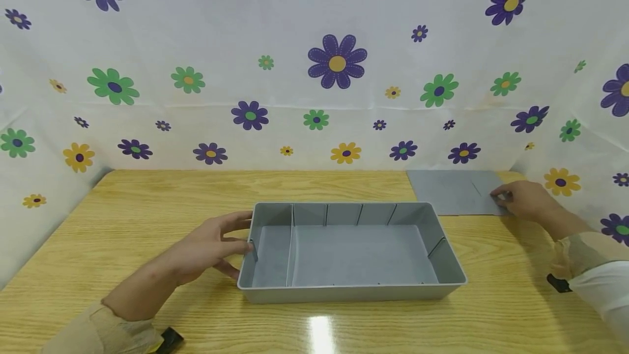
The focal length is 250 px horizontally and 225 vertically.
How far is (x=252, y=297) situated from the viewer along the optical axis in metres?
0.376

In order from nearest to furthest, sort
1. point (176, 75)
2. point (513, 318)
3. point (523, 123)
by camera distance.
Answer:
point (513, 318), point (176, 75), point (523, 123)

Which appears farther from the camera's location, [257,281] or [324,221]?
[324,221]

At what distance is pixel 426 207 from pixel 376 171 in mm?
178

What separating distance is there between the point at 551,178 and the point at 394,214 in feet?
1.221

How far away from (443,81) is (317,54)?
0.245 metres

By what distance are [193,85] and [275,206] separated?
27.4 centimetres

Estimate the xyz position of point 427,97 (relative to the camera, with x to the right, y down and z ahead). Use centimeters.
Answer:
(19.9, -17.0, 48.5)

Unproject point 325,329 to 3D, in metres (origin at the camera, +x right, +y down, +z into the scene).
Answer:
(0.001, 0.239, 0.355)

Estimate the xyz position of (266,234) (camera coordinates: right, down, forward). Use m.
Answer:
(-0.109, 0.119, 0.465)

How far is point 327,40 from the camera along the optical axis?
0.397 metres

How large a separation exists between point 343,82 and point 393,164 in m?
0.259

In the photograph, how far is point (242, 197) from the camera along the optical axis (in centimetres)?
52.7

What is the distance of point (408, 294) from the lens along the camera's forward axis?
1.303ft

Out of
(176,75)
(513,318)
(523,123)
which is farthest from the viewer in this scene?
(523,123)

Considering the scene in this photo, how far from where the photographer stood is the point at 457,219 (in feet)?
1.691

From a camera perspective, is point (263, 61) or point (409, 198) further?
point (409, 198)

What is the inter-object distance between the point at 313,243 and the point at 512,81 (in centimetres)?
50.2

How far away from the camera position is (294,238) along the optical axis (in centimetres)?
46.0

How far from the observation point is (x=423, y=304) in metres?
0.389

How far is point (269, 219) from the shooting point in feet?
1.515

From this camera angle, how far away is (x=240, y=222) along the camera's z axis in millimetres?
396
